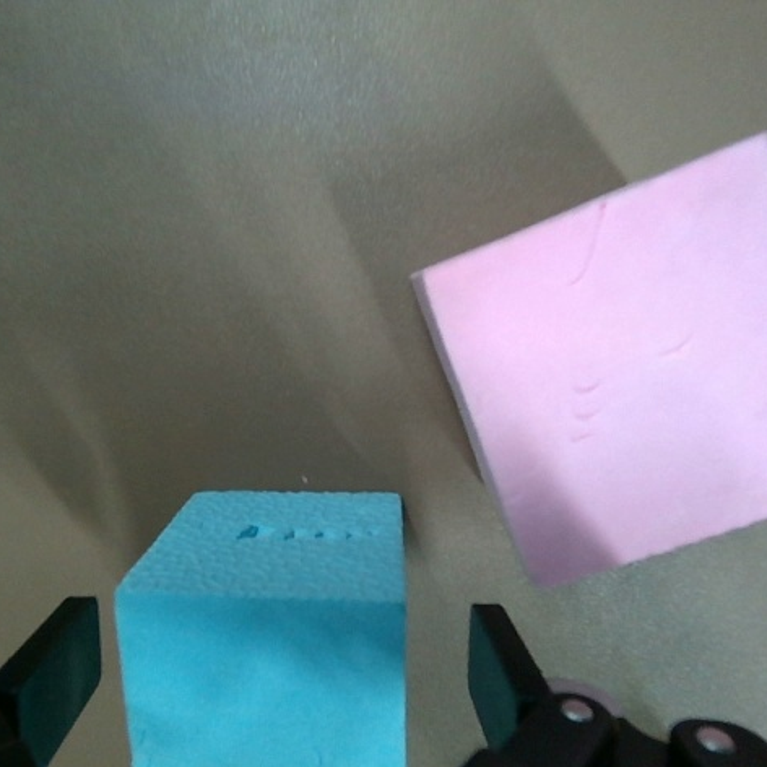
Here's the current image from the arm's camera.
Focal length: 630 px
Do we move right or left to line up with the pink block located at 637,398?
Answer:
right
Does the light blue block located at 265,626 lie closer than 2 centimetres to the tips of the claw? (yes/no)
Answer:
no
